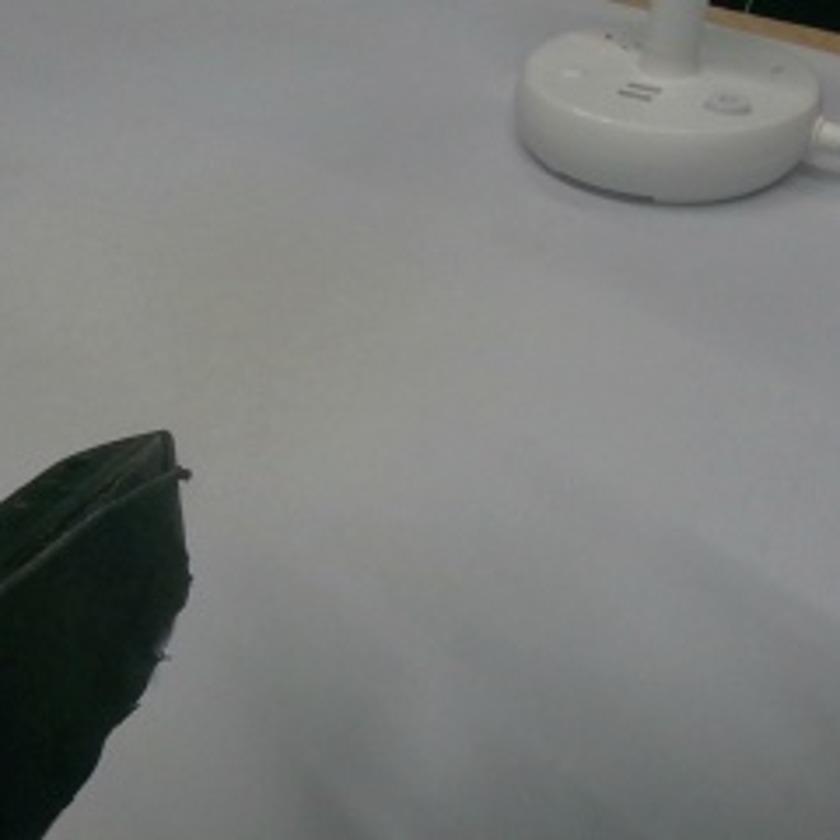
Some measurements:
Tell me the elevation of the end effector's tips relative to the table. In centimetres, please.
About 5.8 centimeters
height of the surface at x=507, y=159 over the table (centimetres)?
About 0.0 centimeters
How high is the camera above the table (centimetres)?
About 14.2 centimeters
